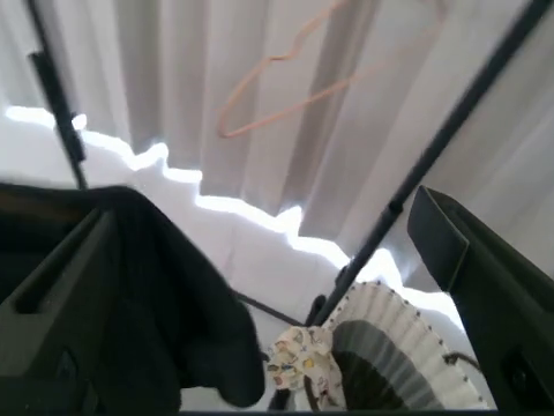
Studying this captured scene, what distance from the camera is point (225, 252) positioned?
1.271 meters

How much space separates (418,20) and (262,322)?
898 millimetres

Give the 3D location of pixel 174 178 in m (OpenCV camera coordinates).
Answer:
(-0.393, -0.114, 1.399)

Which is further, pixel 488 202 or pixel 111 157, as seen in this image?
pixel 111 157

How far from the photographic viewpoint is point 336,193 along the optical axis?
3.710ft

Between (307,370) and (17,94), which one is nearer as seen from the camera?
(307,370)

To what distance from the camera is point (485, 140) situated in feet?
2.801

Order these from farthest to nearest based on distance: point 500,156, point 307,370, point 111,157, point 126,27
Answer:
point 111,157, point 126,27, point 500,156, point 307,370

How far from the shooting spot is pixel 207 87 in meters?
1.083

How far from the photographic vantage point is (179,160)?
135.0 cm

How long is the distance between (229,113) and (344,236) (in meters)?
0.532

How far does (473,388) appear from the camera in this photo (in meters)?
0.697

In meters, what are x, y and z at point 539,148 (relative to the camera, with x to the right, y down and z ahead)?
(0.545, -0.124, 0.817)

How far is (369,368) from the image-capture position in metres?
0.991

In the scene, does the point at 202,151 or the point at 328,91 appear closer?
the point at 328,91

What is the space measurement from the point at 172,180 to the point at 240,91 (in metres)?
0.512

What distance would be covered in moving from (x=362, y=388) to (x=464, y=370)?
35.8cm

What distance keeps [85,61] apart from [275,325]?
1.069m

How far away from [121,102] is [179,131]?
0.718 ft

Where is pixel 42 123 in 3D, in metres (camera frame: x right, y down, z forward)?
(-0.962, -0.349, 1.435)

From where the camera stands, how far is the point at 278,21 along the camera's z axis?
86.9 centimetres

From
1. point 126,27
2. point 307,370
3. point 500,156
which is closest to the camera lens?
point 307,370

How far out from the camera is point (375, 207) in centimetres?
110.3
